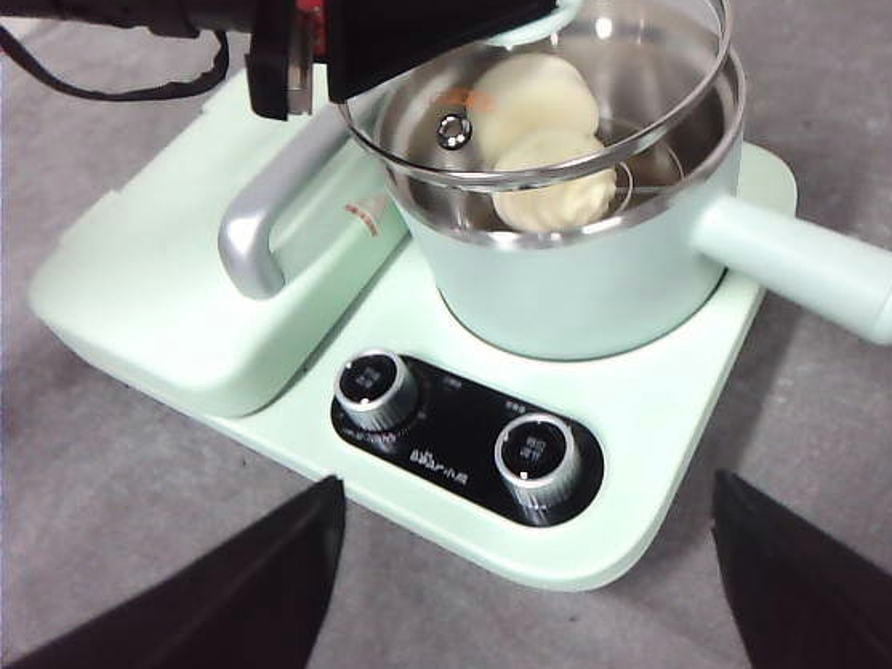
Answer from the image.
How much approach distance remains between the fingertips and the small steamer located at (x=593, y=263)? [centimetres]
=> 16.1 cm
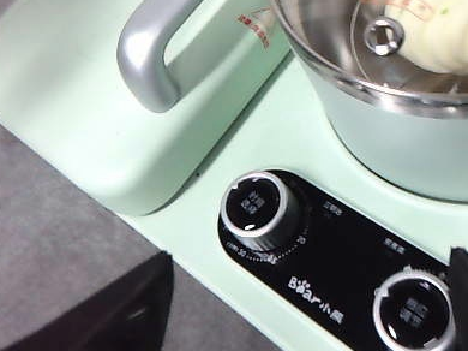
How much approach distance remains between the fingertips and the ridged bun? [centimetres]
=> 11.6 cm
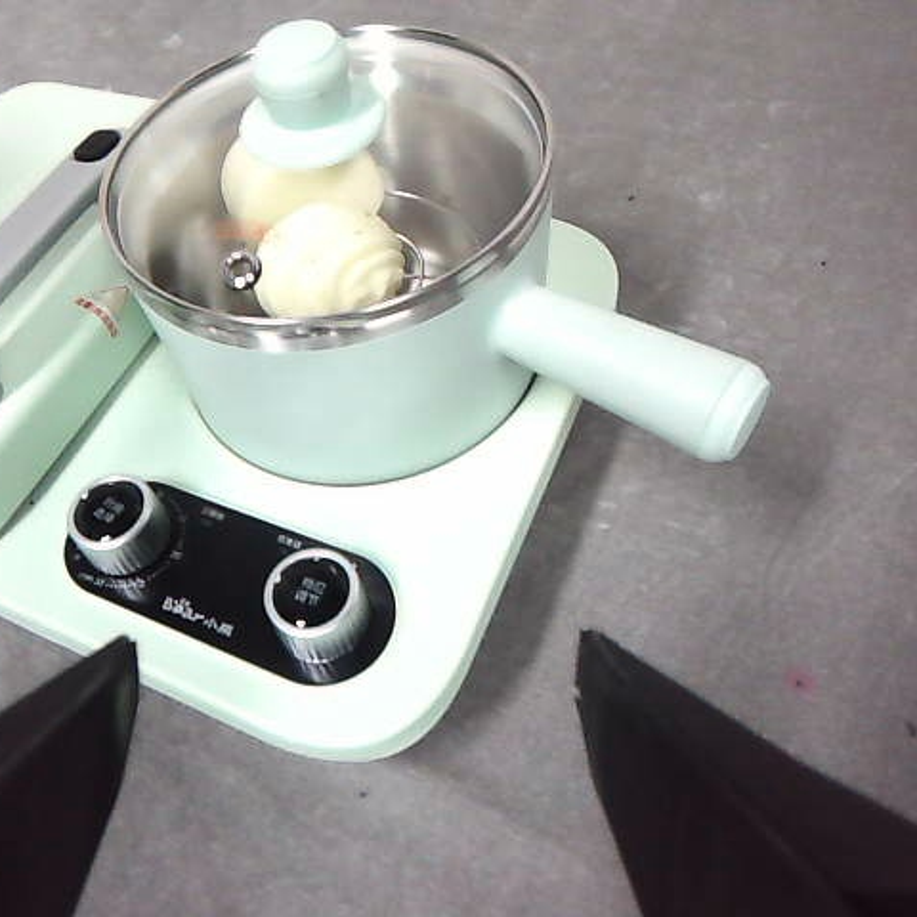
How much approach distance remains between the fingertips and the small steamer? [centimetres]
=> 16.5 cm
